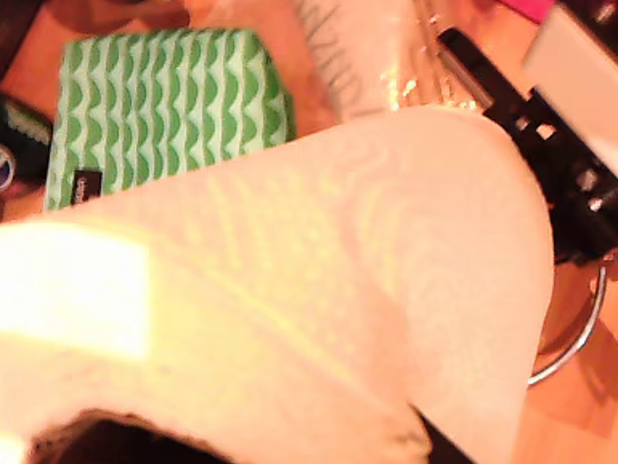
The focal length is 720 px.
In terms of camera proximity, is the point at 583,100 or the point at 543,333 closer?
the point at 583,100

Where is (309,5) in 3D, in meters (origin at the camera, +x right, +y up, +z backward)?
(0.000, 0.140, -0.455)

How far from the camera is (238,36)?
40.2 cm

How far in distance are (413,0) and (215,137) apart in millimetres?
146

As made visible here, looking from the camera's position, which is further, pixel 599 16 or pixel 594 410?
pixel 594 410

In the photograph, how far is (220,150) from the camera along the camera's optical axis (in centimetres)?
40.6

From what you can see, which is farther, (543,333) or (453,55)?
(543,333)

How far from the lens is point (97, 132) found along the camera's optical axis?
1.478 feet

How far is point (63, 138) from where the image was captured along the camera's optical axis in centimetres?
45.7

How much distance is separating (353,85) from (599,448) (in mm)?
245

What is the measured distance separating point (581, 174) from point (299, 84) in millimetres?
205

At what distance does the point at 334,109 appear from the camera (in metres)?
0.440

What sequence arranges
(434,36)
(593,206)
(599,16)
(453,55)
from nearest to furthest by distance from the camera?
(599,16)
(593,206)
(453,55)
(434,36)

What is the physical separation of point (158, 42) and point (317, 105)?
0.100 m

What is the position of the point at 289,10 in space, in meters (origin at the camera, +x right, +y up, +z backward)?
(-0.012, 0.138, -0.458)

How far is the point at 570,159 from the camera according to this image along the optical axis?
29.7 cm

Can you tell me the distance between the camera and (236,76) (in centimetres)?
40.0

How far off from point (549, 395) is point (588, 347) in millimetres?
33

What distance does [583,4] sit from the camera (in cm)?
23.1

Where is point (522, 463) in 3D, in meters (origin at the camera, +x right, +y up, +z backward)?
(0.114, -0.123, -0.384)

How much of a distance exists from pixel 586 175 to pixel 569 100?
69 mm

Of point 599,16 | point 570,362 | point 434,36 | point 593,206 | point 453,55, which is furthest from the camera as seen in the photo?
point 434,36

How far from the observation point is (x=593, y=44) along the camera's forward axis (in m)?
0.223
